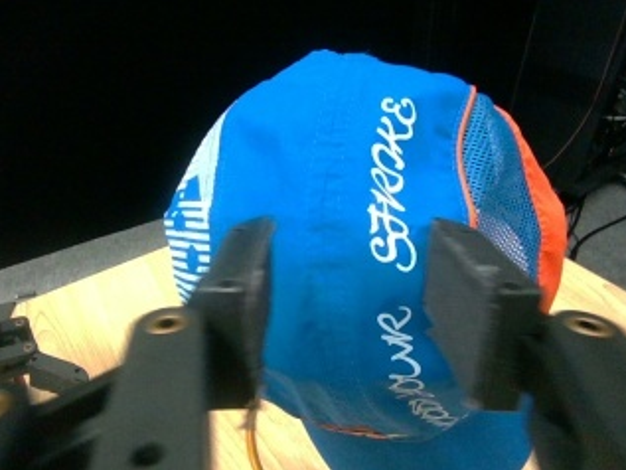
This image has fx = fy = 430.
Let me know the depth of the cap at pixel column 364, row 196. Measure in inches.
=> ~5.1 inches
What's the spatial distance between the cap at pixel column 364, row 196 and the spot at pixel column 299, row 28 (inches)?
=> ~46.7 inches
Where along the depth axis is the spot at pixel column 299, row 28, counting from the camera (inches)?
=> ~46.3 inches
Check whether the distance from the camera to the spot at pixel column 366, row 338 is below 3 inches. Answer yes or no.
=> No
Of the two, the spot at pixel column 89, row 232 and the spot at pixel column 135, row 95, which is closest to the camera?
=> The spot at pixel column 135, row 95
